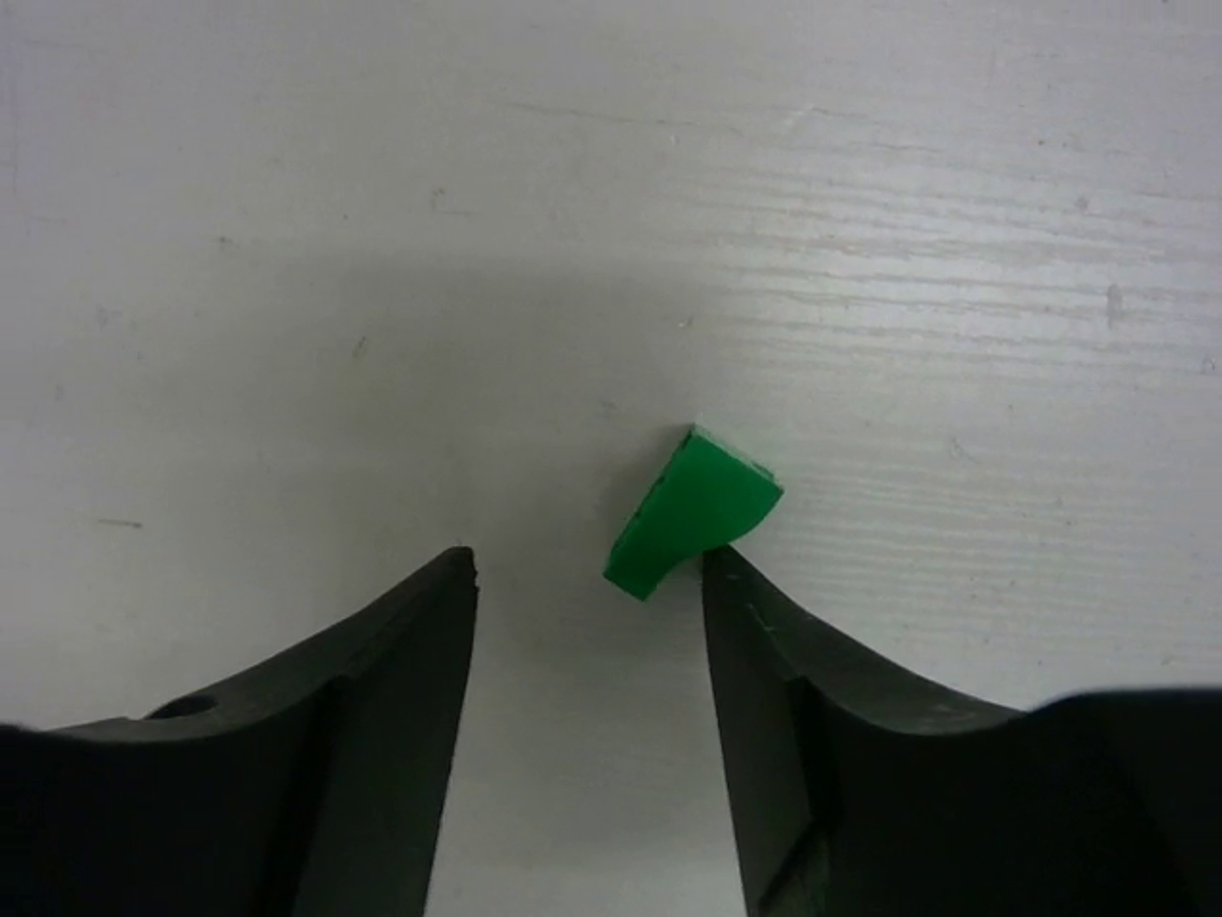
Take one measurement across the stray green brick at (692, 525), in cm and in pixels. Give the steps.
Actual span ~ 3.5 cm
Opposite edges: (641, 601), (740, 455)
Span in the image = sqrt((740 - 641)**2 + (601 - 455)**2) = 176 px
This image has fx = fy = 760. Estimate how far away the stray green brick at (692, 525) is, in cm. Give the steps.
Depth = focal length * actual span / span in the image = 760 * 3.5 / 176 = 15.1 cm
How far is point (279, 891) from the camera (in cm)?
7.0
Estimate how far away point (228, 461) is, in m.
0.158
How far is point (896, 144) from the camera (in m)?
0.136
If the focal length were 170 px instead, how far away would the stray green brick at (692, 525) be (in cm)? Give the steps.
Depth = focal length * actual span / span in the image = 170 * 3.5 / 176 = 3.4 cm
